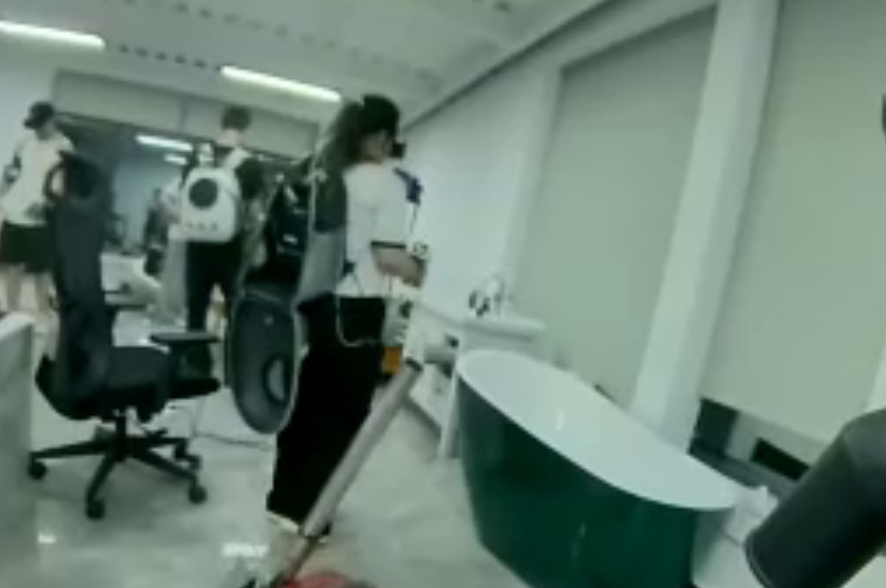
<question>Can you tell how far the green bathtub is from the camera? Tell me briefly.</question>
<answer>Close to 5.0 ft.</answer>
<question>Please check if the green bathtub's width goes beyond 7 ft.</question>
<answer>No.</answer>
